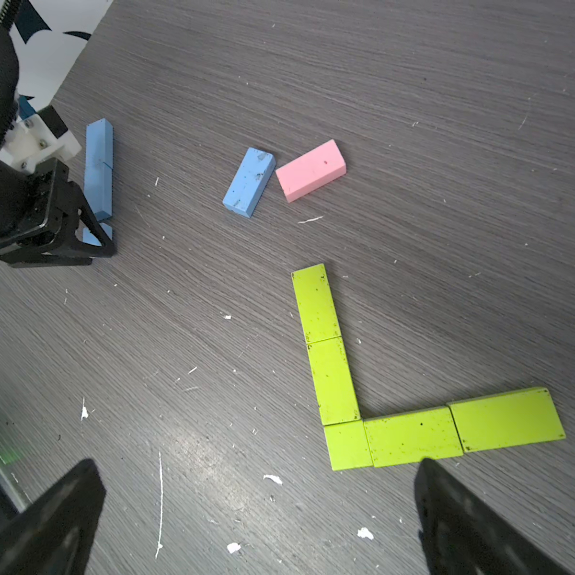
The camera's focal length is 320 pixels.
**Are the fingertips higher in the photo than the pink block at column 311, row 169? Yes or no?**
No

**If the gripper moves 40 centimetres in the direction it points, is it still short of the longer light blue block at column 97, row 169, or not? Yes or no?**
No

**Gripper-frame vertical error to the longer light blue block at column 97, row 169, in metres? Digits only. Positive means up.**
0.035

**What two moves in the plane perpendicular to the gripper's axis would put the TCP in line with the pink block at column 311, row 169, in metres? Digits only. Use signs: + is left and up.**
-0.040, 0.047

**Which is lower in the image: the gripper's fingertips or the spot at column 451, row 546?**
The spot at column 451, row 546

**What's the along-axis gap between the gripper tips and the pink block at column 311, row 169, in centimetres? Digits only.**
25.2

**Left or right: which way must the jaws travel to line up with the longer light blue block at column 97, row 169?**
left

